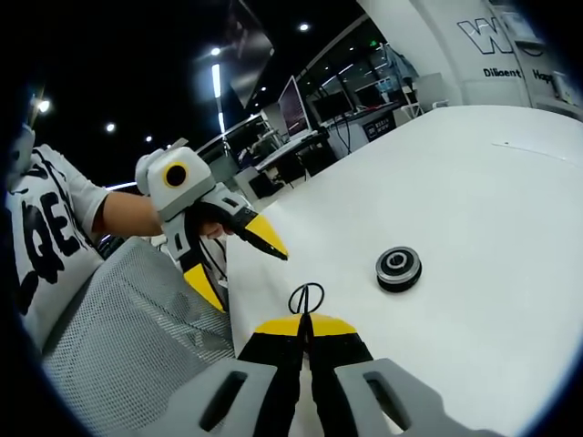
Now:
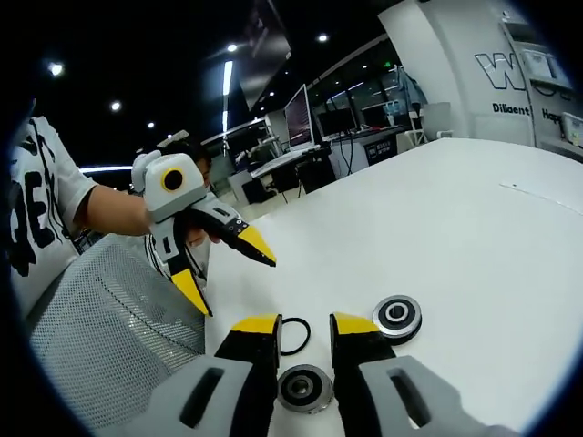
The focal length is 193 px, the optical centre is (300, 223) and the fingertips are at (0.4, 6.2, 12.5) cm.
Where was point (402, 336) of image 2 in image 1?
[404, 281]
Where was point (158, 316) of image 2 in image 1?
[184, 308]
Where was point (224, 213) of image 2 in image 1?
[233, 203]
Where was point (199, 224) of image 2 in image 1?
[212, 216]
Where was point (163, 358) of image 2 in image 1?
[192, 349]
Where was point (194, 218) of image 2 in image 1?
[206, 211]
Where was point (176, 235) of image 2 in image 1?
[187, 230]
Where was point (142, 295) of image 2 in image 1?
[168, 290]
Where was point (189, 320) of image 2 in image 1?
[214, 311]
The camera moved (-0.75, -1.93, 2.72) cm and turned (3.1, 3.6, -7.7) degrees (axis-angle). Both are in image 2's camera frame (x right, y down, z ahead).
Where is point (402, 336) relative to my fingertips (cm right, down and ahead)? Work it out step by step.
In image 1: (404, 281)
Lens distortion: too large to triangulate
Depth by eye ≈ 11.4 cm
Right of the camera ≈ 7.9 cm
Down from the camera ≈ 8.7 cm
From the fingertips = (right, down, depth) − fingertips = (7.9, 8.7, 11.4) − (0.4, 6.2, 12.5) = (7.5, 2.5, -1.1) cm
Between the fingers? no
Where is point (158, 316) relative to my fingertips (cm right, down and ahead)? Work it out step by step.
In image 1: (184, 308)
Lens distortion: too large to triangulate
Depth by eye ≈ 17.1 cm
Right of the camera ≈ -17.7 cm
Down from the camera ≈ 11.6 cm
From the fingertips = (right, down, depth) − fingertips = (-17.7, 11.6, 17.1) − (0.4, 6.2, 12.5) = (-18.1, 5.4, 4.6) cm
Between the fingers? no
